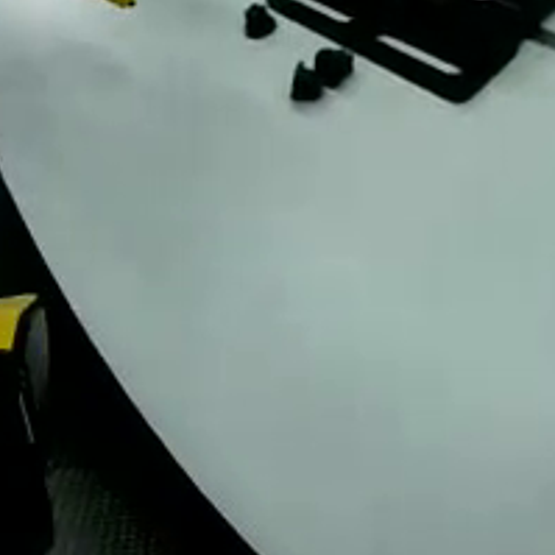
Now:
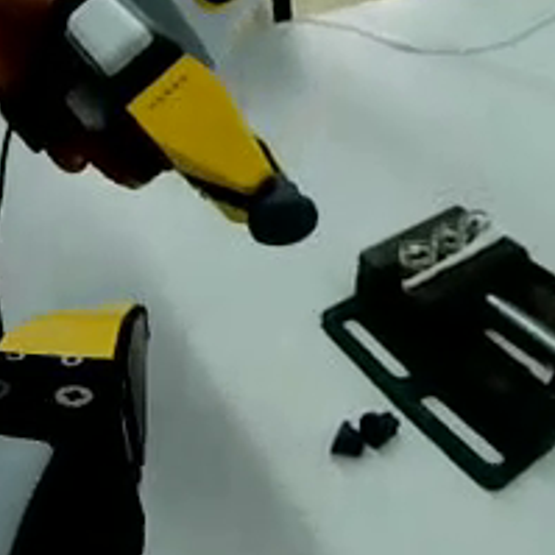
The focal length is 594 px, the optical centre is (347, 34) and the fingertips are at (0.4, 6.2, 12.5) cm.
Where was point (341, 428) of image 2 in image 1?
[296, 72]
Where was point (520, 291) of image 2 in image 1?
out of view
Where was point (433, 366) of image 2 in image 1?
[377, 6]
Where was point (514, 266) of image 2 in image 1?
out of view
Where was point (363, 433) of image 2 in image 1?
[319, 74]
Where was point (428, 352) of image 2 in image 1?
out of view
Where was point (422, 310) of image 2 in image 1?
out of view
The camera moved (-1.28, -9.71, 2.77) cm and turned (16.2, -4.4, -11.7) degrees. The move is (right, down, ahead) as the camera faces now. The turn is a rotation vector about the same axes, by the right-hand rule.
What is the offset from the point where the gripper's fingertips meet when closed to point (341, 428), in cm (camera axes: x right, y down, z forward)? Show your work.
Same point in image 1: (296, 72)
Lens distortion: too large to triangulate
Depth ≈ 23.7 cm
Right of the camera ≈ -0.3 cm
Down from the camera ≈ 18.6 cm
Offset = (right, down, depth) - fingertips = (-0.3, 18.6, 23.7) - (0.4, 6.2, 12.5) = (-0.7, 12.4, 11.2) cm
Is that point where the fingertips would close? no
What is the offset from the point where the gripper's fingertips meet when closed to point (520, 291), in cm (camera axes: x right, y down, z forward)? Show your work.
Same point in image 1: out of view, so can't triangulate
Depth ≈ 30.2 cm
Right of the camera ≈ 9.7 cm
Down from the camera ≈ 14.4 cm
Offset = (right, down, depth) - fingertips = (9.7, 14.4, 30.2) - (0.4, 6.2, 12.5) = (9.3, 8.2, 17.7) cm
Is that point where the fingertips would close? no
